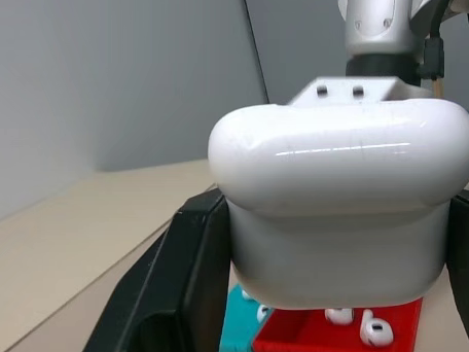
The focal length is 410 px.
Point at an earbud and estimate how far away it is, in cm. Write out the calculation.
Pixel: (374, 329)
Endpoints: (361, 328), (391, 328)
Size in pixels = 391 - 361 = 30 px
Actual size ~ 1.6 cm
Depth = focal length * actual size / size in pixels = 410 * 1.6 / 30 = 21.9 cm
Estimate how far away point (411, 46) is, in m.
0.25
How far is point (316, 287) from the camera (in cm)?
9.3
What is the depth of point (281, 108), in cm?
8.2
